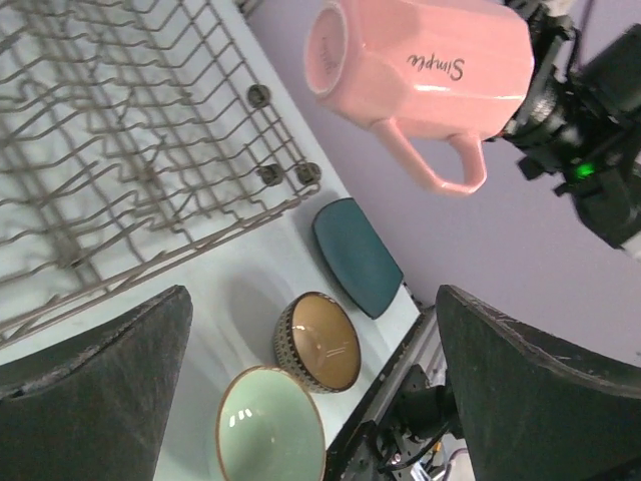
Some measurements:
Q: How far must the end effector move forward until its tips are level with the dish rack at column 93, row 149? Reply in plain English.
A: The dish rack at column 93, row 149: 259 millimeters.
Q: What's the left-right separation from the fingertips to the dish rack at column 93, row 149? Reply in plain English.
A: Should be 217 millimeters left.
Q: I want to know how far the pink mug at column 421, row 64 is from the camera. Reply in plain English.
A: Close to 209 millimeters.
Q: what's the forward distance to the pale green bowl at column 267, row 436 from the fingertips along the gripper's axis
Reply in plain English.
A: Around 32 millimeters to go.
